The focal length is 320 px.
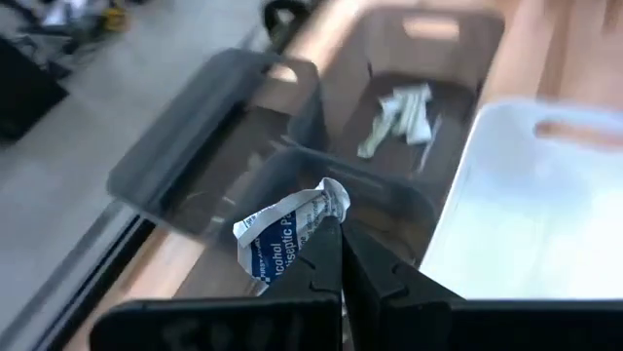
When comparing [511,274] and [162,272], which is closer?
[511,274]

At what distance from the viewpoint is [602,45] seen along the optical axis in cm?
33.8

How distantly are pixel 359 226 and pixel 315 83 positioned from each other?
0.452 feet

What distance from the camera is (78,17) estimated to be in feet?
7.913

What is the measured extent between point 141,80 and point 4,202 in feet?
3.502

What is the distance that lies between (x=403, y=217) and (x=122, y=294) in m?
0.285

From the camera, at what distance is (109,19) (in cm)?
257.4

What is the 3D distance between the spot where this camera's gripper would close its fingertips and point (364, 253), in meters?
0.030

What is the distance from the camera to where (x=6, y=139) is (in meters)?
2.116

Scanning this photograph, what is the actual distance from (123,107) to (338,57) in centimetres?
215.9

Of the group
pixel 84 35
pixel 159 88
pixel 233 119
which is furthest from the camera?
pixel 84 35

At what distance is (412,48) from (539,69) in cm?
13.9

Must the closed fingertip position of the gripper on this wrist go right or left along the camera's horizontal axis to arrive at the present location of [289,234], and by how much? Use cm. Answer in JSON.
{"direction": "left", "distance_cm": 2.0}

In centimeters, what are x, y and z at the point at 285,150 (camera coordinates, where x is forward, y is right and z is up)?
(25.5, -2.3, 2.3)

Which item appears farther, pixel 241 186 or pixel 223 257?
pixel 241 186

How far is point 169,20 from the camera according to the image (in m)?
2.497

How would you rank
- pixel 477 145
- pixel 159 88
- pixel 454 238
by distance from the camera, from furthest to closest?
pixel 159 88, pixel 454 238, pixel 477 145

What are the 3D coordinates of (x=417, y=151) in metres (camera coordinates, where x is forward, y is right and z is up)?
(0.317, 0.104, 0.027)

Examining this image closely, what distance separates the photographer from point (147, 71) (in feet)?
7.195

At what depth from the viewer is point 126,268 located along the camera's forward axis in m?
0.326

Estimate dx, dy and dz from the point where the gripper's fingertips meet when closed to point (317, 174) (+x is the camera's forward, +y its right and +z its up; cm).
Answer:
(16.5, -0.7, 2.3)

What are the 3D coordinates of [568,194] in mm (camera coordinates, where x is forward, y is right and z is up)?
(262, 214, -13)

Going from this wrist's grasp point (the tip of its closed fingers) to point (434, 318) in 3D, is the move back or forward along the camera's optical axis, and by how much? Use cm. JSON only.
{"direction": "back", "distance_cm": 6.8}

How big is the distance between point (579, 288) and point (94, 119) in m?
2.457

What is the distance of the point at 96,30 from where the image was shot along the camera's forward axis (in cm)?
252.9

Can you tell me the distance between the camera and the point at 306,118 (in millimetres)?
279

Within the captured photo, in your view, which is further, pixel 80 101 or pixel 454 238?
pixel 80 101
